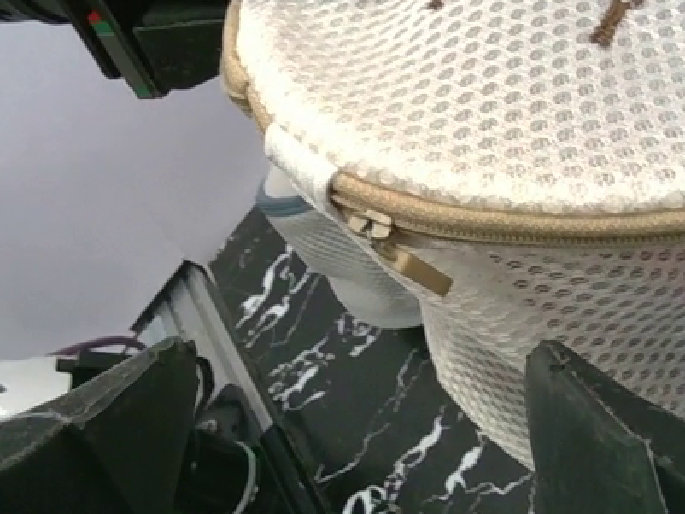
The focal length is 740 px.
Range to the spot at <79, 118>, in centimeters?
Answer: 67.6 cm.
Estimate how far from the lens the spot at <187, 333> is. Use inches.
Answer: Roughly 28.1 in from the viewpoint.
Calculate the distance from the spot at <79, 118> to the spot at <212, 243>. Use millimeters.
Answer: They're about 176 mm apart.
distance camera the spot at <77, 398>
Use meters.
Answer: Around 0.110 m.
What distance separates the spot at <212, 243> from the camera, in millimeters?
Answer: It's about 770 mm away.
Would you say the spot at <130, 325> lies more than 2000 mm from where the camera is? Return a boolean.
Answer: false
